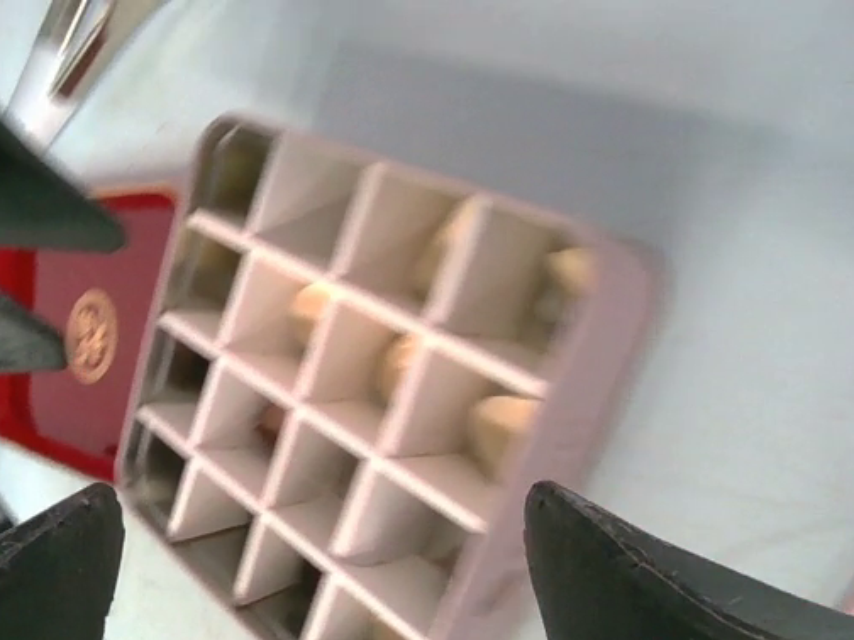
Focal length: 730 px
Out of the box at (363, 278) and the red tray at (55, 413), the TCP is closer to the box.
